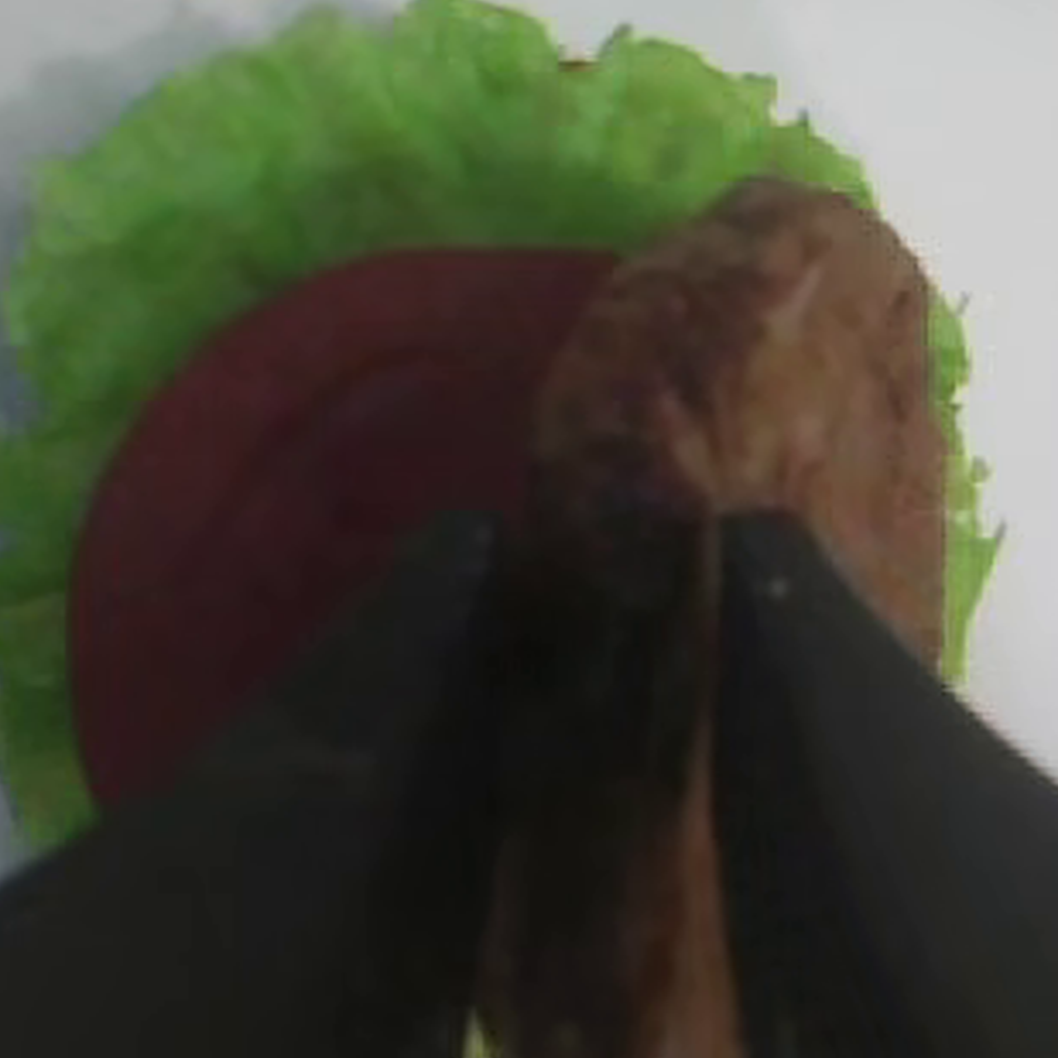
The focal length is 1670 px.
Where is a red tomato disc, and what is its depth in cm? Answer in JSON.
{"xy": [357, 412], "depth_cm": 17.1}
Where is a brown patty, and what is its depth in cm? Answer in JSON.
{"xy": [737, 371], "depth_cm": 12.7}
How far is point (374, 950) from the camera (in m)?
0.066
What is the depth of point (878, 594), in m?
0.153
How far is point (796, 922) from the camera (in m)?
0.085
